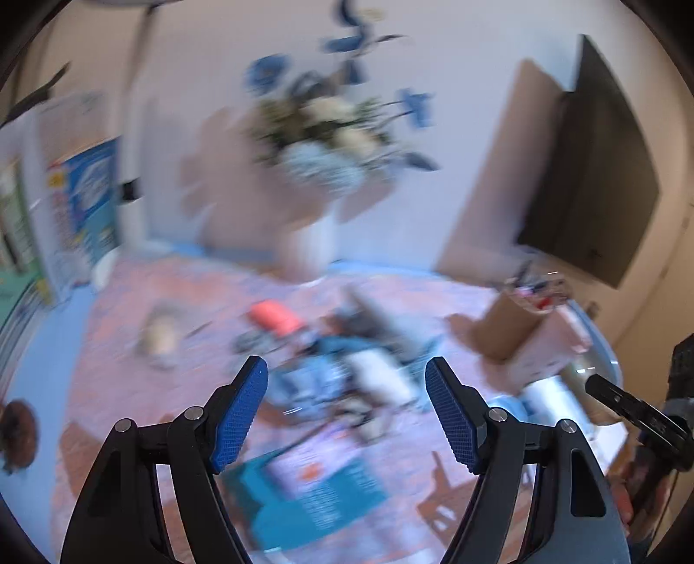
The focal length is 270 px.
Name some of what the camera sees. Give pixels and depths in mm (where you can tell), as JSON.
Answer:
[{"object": "dark screen", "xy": [594, 174]}, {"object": "cardboard box", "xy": [512, 329], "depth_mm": 347}, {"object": "patterned tablecloth", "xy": [130, 382], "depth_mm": 200}, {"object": "teal booklet", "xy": [314, 493], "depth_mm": 181}]

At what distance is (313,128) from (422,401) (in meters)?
0.366

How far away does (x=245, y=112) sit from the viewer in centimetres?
31.7

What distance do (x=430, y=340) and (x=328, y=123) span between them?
11.53 inches

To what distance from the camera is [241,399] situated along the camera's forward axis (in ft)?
0.278

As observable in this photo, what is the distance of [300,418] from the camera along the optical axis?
0.698ft

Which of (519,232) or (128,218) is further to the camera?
(519,232)

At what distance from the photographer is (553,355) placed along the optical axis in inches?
11.06

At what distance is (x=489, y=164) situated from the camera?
0.435 meters

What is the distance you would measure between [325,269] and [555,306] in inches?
14.32

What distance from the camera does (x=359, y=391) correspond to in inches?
10.49

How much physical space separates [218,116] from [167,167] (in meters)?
0.121

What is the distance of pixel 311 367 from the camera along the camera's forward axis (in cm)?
23.2

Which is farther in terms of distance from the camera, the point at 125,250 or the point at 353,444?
the point at 125,250

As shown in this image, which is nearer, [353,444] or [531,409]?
[353,444]

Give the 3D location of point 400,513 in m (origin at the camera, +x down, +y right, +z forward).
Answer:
(0.210, 0.053, 0.181)

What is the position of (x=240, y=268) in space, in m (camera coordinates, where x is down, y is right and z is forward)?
(-0.034, -0.169, 0.413)

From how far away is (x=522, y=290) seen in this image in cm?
33.4
